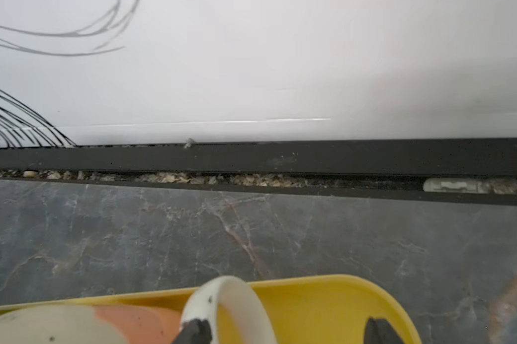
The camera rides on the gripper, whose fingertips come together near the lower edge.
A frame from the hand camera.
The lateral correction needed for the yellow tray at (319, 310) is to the right.
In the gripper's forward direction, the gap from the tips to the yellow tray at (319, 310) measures 0.048 meters.
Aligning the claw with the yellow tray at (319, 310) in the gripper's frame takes 0.017 meters to the right and 0.050 meters down.
